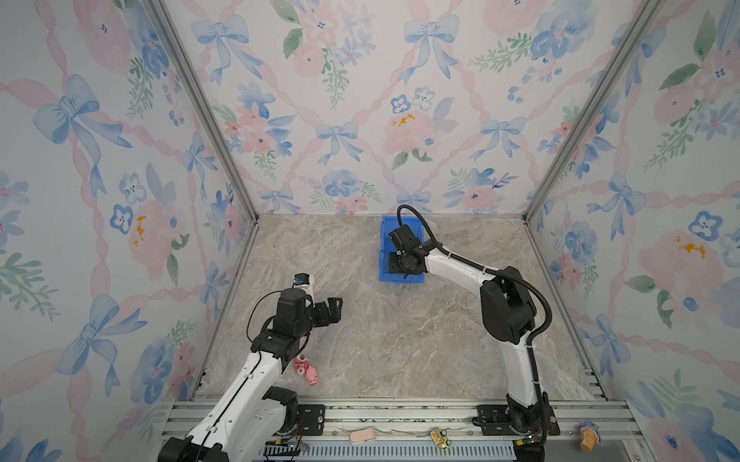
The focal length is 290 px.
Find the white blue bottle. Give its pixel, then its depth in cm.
(302, 280), 74.2 cm
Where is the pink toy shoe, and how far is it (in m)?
(300, 364), 0.806 m
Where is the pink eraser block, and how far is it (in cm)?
(360, 435), 71.4 cm
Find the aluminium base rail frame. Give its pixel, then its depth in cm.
(357, 429), 73.0 cm
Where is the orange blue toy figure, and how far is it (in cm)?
(590, 433), 71.1 cm
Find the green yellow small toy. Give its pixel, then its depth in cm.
(439, 436), 71.1 cm
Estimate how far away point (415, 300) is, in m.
0.981
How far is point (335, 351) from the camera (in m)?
0.873
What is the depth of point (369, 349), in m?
0.878
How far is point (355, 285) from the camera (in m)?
1.017
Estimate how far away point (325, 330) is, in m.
0.914
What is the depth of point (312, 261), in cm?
107.8
